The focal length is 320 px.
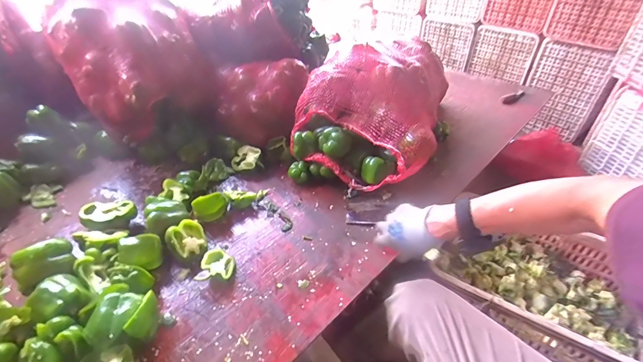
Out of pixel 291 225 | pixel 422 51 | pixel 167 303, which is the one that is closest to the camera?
pixel 167 303

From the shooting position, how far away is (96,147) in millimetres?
1043

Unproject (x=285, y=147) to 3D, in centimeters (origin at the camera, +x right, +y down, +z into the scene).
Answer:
(-11.6, -10.8, 102.2)

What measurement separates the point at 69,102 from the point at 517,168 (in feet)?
6.446

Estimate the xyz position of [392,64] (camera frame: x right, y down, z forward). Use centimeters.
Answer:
(20.4, -33.7, 92.1)

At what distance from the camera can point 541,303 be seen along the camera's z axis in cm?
90.1

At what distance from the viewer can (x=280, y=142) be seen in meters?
1.011

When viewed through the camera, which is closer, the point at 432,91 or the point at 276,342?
the point at 276,342

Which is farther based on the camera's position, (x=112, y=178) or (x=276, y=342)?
(x=112, y=178)

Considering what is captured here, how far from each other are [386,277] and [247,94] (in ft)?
2.481

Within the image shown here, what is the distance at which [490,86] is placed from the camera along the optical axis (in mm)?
1642

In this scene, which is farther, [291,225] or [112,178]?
[112,178]

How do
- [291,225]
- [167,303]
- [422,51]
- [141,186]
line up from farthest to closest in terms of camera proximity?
[422,51], [141,186], [291,225], [167,303]

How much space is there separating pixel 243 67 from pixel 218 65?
7.20 inches

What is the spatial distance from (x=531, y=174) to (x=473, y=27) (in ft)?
2.953

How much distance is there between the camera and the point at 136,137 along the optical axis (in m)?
0.934

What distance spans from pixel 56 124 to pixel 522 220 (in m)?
1.225

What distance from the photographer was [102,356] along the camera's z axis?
0.513 meters

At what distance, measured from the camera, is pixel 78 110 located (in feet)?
3.814

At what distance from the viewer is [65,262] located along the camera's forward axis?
0.627m

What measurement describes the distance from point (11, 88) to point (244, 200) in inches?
34.82

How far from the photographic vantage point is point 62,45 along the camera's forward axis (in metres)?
0.862

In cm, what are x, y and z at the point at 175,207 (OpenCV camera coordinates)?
(-33.5, 6.2, 73.2)
